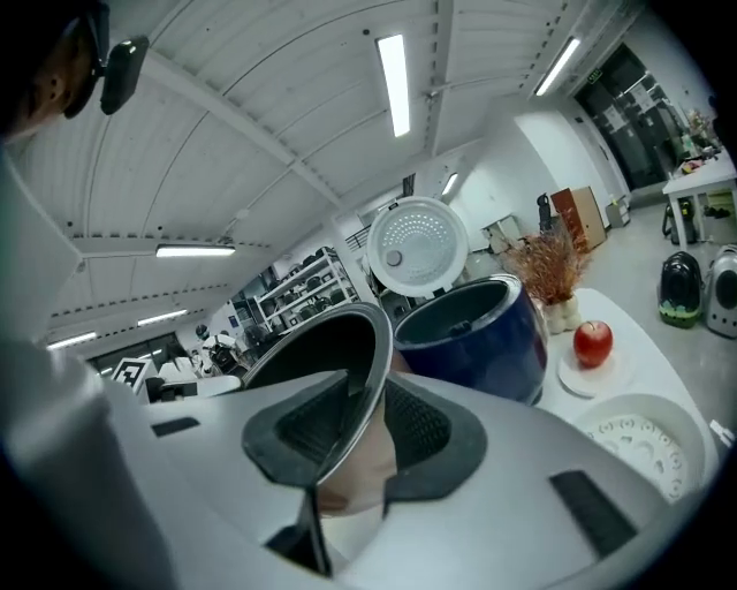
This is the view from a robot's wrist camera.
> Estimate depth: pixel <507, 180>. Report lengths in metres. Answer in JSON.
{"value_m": 2.50}
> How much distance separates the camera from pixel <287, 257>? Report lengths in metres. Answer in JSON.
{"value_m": 4.96}
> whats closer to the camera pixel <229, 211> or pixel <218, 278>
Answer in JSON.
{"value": "pixel <229, 211>"}
